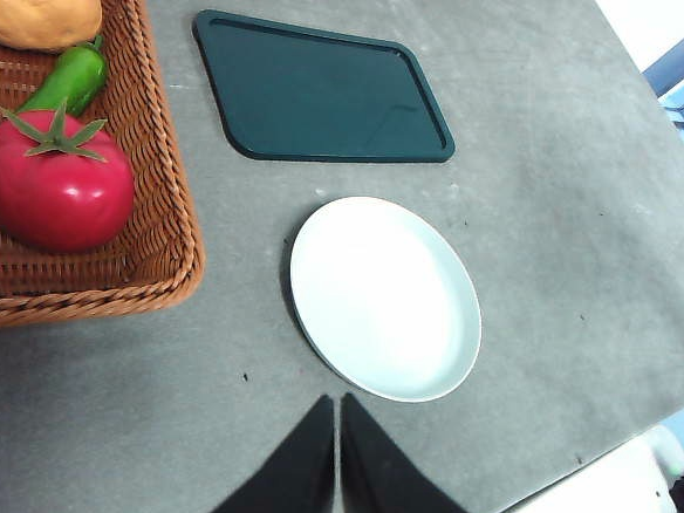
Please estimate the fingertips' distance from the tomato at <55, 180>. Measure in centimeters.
23.0
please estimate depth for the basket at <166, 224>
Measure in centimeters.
33.1
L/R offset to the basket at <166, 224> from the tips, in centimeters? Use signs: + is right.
-10.7
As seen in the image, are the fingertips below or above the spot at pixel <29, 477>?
above
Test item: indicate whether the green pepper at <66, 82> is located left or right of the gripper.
left
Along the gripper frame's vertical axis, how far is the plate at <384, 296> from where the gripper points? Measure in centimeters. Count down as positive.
10.0
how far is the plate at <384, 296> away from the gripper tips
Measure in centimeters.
33.4
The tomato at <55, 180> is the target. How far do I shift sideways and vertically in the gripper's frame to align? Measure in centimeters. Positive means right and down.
(-14.8, -2.3)
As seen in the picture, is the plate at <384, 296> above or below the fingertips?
above
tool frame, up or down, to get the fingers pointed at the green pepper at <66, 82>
up
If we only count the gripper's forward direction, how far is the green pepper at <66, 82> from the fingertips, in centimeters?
27.1
